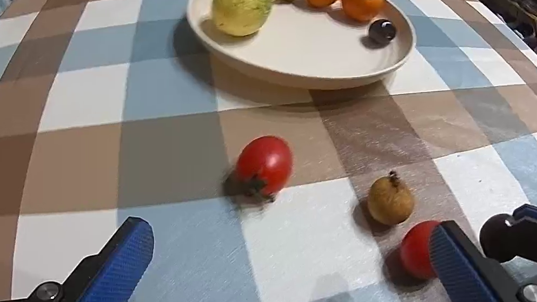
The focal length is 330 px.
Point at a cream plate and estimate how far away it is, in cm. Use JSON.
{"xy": [304, 47], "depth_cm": 27.6}
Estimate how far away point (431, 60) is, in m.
0.302
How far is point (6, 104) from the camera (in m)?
0.191
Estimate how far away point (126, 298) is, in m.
0.085
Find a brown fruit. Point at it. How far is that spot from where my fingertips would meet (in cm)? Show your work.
Where the fingertips would meet: pixel (290, 210), depth: about 13.1 cm
Brown fruit: pixel (391, 199), depth: about 16.1 cm
Ahead = object depth - fingertip depth = 16.1 - 13.1 = 3.0 cm
Right of the fingertips: about 5.1 cm
Down from the fingertips: about 0.4 cm
Distance = sqrt(ahead^2 + right^2 + down^2) = sqrt(3.0^2 + 5.1^2 + 0.4^2) = 5.9 cm
